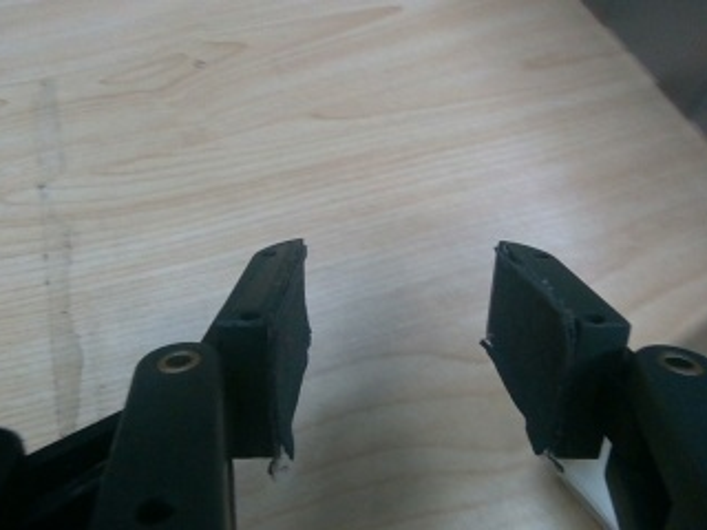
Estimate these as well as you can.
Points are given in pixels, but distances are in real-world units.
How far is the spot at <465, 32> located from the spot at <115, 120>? ~6 inches.
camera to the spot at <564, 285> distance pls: ~3 inches.
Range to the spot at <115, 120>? ~7 inches.
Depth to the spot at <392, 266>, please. ~6 inches.
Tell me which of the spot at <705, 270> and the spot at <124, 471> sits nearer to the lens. The spot at <124, 471>.
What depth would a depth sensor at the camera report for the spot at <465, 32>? ~8 inches.
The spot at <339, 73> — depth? ~8 inches.
